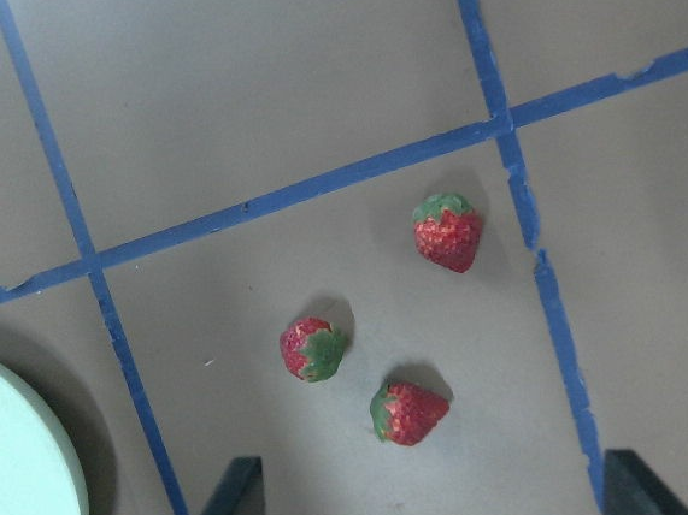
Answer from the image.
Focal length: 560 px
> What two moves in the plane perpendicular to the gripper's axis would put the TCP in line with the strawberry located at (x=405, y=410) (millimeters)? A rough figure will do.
5 mm left / 25 mm down
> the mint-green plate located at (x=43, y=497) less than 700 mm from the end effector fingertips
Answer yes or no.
yes
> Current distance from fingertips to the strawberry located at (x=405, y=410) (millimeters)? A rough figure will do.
112 mm
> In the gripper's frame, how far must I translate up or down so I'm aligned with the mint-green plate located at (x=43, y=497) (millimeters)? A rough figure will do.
102 mm down
